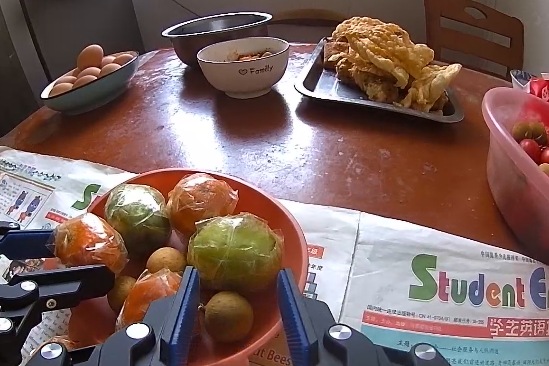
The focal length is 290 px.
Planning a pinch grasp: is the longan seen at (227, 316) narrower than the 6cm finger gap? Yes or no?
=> yes
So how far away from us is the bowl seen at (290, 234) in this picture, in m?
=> 0.161m
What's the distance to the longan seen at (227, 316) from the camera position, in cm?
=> 12.8cm
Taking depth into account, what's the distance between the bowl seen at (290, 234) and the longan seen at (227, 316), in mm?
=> 59mm
